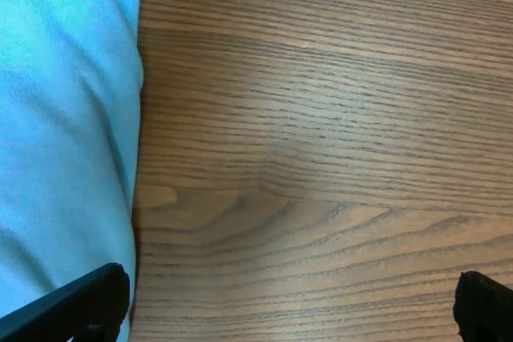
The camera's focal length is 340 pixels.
Up/down to aim the fingers at the garment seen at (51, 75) (camera frame) ... Up
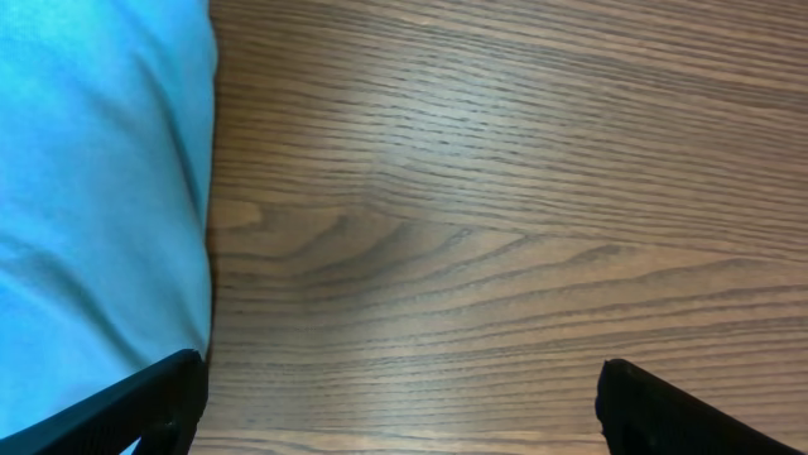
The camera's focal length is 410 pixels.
Up/down to aim the fingers at the garment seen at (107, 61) (camera frame) ... Up
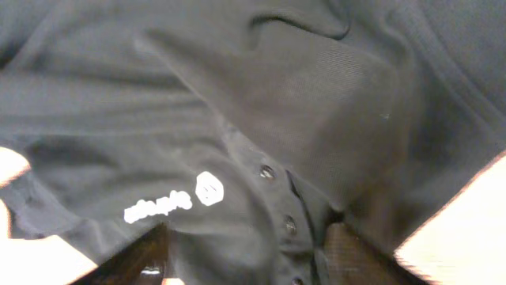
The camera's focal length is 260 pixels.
Up/down to aim the fingers at the garment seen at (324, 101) (camera frame) ... Up
